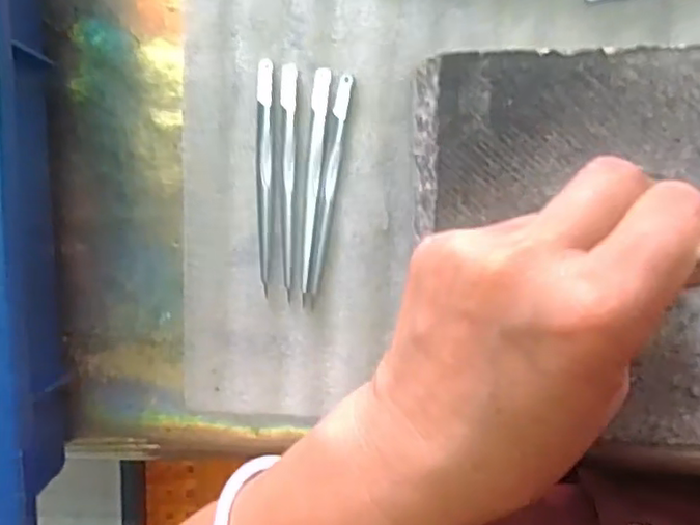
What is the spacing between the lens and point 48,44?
31.2 centimetres

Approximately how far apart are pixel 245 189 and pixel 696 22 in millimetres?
216

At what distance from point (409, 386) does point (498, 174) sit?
0.327ft

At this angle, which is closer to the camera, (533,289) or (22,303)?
(533,289)

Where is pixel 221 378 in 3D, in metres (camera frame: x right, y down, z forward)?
(-0.063, 0.057, 0.325)

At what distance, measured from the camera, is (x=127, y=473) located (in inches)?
21.95

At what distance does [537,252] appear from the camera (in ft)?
0.559

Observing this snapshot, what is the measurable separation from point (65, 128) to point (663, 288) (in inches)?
10.77

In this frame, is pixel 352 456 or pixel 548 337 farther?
pixel 352 456

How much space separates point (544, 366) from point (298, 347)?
0.172m

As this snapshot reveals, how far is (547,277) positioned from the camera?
0.166 meters

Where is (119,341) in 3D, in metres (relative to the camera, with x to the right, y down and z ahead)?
(-0.115, 0.040, 0.329)

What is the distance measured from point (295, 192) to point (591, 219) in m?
0.164

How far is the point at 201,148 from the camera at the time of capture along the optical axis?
1.036 ft

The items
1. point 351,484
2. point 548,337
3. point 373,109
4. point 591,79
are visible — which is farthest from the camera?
point 373,109

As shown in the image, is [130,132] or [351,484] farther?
[130,132]

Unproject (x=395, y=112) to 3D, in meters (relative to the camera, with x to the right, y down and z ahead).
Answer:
(0.021, -0.070, 0.310)

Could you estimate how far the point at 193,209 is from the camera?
1.045ft

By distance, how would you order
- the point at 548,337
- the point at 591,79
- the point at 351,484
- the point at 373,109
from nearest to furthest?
1. the point at 548,337
2. the point at 351,484
3. the point at 591,79
4. the point at 373,109

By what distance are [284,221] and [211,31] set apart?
0.314ft

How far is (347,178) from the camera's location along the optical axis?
313 millimetres

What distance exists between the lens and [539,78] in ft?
0.828

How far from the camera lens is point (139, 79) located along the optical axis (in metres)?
0.317
